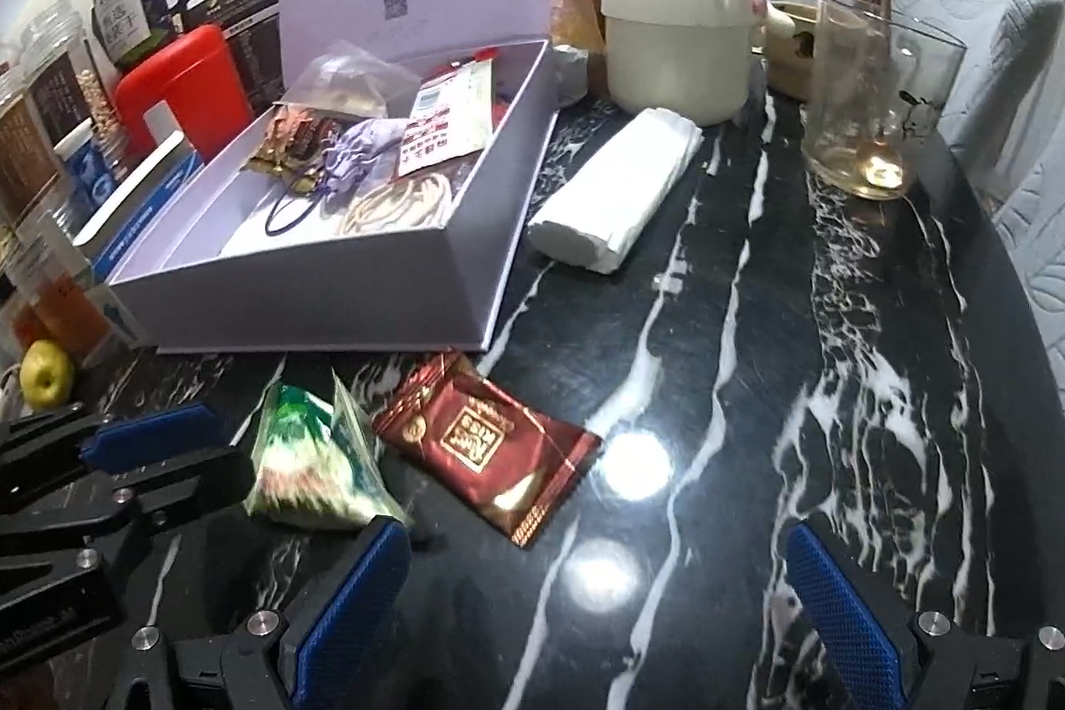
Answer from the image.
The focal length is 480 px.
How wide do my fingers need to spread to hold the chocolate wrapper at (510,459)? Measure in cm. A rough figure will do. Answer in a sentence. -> The span of the chocolate wrapper at (510,459) from edge to edge is 4cm.
